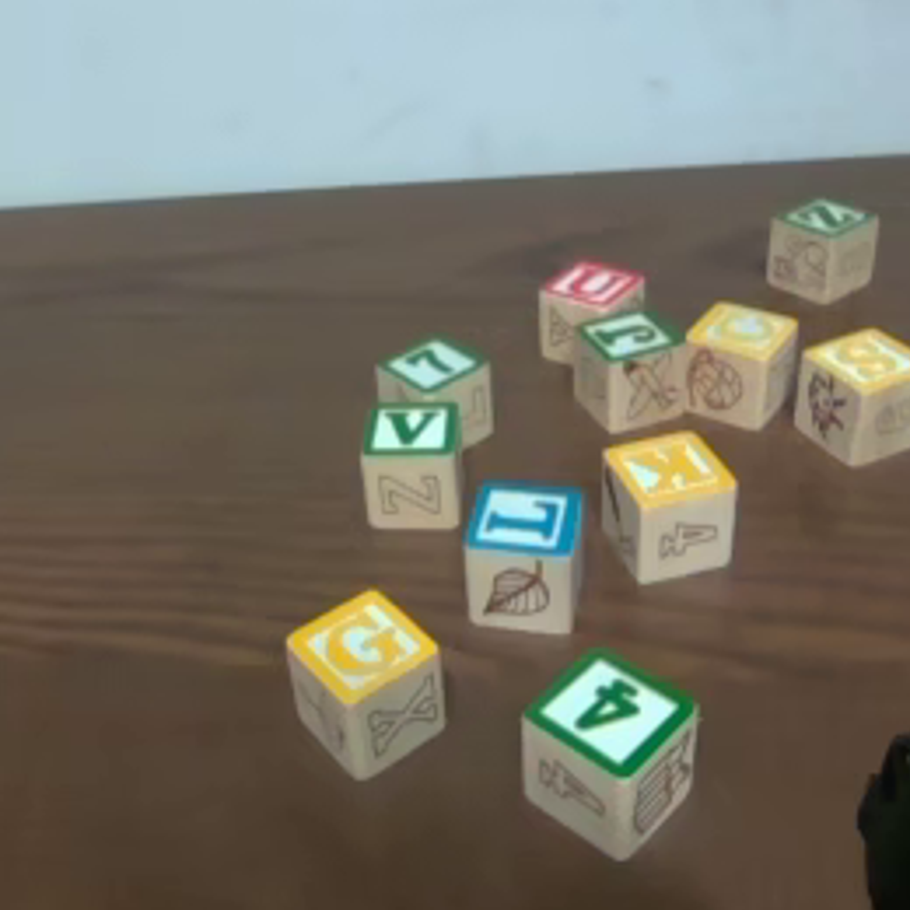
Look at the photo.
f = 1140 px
- From the camera's view, to reach the cube at (x=866, y=376), which way must the block at (x=610, y=726) travel horizontally?
[1] left [2] right
- 2
- To bring the block at (x=610, y=726) over to the cube at (x=866, y=376), does the robot need to move it down or up in the image?
[1] up [2] down
- 1
- Based on the image, is the block at (x=610, y=726) less than 0.02 m across?
[1] Yes [2] No
- 2
